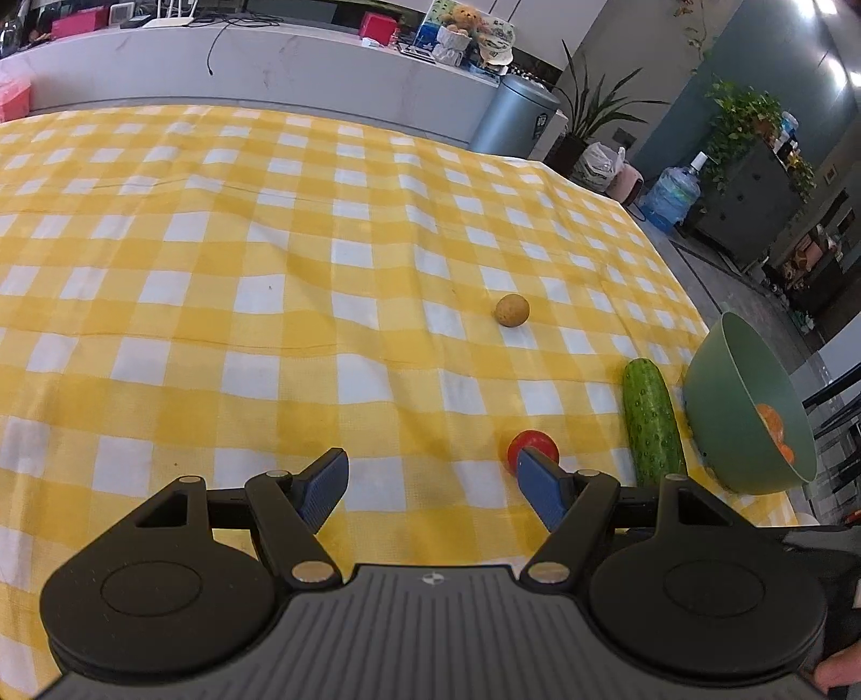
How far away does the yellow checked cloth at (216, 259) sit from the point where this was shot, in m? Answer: 0.225 meters.
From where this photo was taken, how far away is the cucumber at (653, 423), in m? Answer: 0.252 meters.
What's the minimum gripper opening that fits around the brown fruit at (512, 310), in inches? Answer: 1.1 inches.
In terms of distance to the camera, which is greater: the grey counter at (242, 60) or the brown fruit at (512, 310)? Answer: The grey counter.
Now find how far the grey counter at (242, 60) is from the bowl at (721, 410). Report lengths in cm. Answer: 164.4 centimeters.
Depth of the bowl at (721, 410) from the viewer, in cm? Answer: 26.8 centimeters.
